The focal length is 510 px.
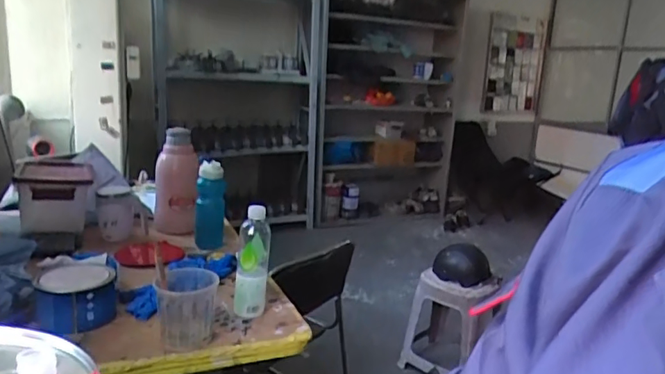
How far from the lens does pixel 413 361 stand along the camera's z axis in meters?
2.196

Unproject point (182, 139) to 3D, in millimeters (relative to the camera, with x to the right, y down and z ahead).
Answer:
(-426, -135, 1456)

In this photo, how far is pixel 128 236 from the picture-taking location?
140.6 centimetres

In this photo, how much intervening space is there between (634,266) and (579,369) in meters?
0.053

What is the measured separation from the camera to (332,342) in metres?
1.892

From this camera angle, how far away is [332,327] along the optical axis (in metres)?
1.845

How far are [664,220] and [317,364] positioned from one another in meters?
1.822

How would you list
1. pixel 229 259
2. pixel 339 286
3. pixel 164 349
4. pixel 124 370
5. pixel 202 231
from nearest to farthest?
pixel 124 370 < pixel 164 349 < pixel 229 259 < pixel 202 231 < pixel 339 286

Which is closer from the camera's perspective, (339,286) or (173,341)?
(173,341)

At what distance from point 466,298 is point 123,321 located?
137.7cm

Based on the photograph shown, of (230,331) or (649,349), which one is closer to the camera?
(649,349)

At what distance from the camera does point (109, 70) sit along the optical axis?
2.629 m

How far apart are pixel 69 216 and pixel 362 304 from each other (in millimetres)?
1657

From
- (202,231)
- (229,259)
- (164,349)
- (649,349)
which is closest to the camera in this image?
(649,349)

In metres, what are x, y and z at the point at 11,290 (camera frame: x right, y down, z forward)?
(-0.568, 0.184, 0.905)

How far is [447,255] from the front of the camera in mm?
2032

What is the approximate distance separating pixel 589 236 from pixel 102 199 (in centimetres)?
134.2

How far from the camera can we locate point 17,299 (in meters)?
0.921

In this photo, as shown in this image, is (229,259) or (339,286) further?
(339,286)

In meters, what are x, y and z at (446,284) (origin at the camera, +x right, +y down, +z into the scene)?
(0.451, 0.385, 2.020)

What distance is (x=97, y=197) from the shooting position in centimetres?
137.2

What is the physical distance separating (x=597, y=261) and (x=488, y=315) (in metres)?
1.877

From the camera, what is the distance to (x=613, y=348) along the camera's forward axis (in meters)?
0.230
